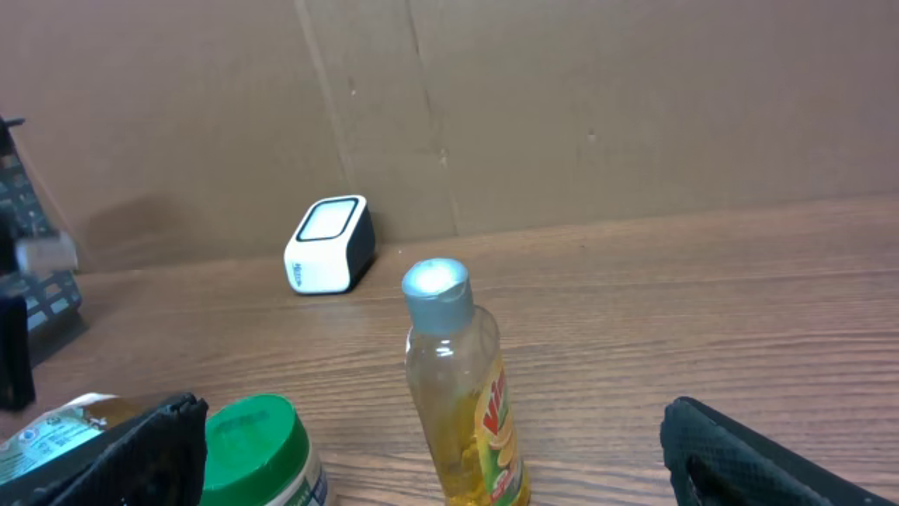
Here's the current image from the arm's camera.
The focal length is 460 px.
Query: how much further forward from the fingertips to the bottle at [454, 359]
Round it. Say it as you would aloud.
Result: Ten centimetres.
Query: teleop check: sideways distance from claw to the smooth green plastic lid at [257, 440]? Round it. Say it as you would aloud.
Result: Left ten centimetres.
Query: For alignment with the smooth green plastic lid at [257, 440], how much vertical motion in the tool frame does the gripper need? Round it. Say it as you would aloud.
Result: Down thirteen centimetres.
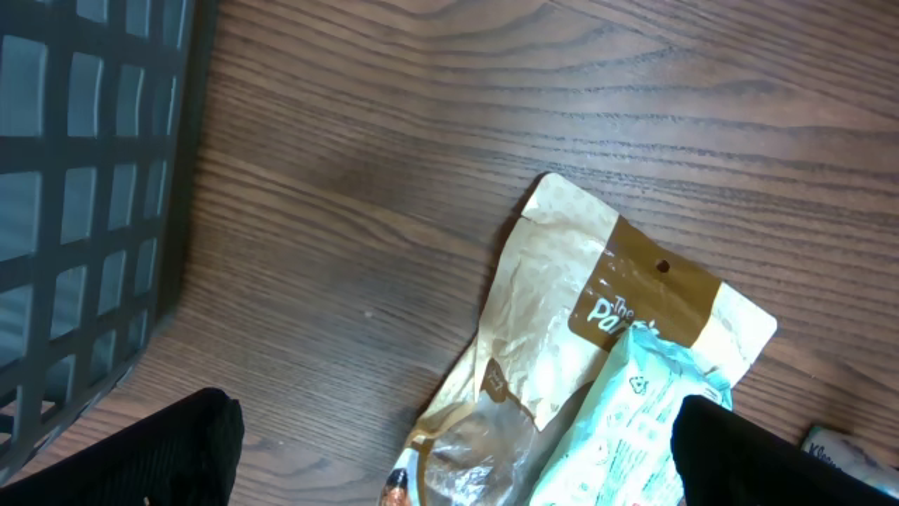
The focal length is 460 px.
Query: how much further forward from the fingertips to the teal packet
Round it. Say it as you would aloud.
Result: Eight centimetres.
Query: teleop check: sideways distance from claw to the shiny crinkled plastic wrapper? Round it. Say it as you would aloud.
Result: Right seven centimetres.
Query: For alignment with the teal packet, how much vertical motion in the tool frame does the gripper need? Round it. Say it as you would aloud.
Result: Down eleven centimetres.
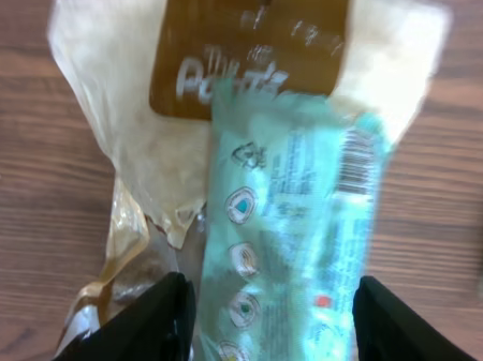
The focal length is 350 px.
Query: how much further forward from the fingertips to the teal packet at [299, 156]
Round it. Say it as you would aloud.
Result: Four centimetres.
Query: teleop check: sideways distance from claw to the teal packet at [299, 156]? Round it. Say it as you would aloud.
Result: Right one centimetre.
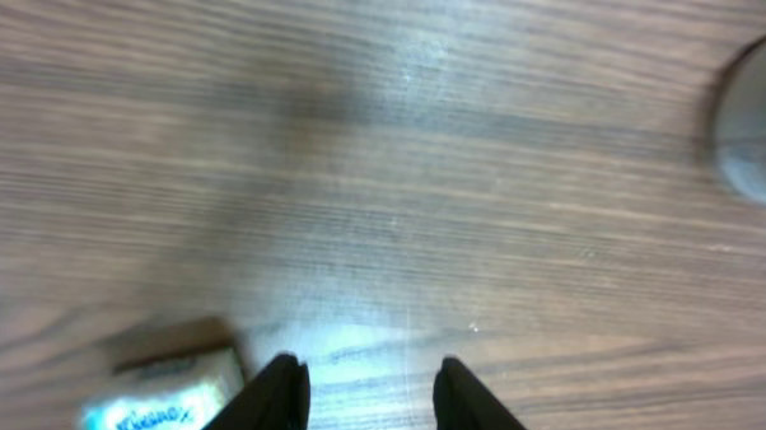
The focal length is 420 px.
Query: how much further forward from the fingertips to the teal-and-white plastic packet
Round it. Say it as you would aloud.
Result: Four centimetres.
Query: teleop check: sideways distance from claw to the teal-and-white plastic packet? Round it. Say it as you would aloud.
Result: Left seven centimetres.
